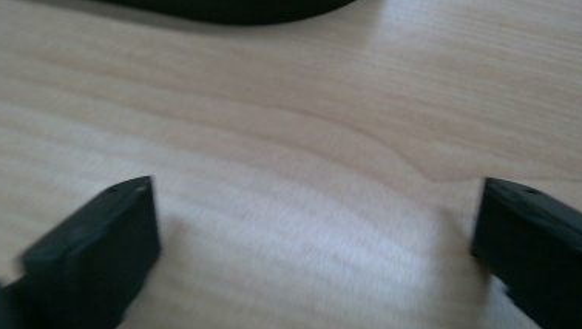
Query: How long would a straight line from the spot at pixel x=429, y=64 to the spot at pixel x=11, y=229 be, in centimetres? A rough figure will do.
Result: roughly 15 cm
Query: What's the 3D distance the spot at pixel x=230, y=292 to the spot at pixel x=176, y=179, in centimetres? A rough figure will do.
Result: Around 4 cm, point to point.
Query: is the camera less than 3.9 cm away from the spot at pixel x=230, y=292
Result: Nope
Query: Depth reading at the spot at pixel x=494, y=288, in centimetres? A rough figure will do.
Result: Looks like 9 cm.
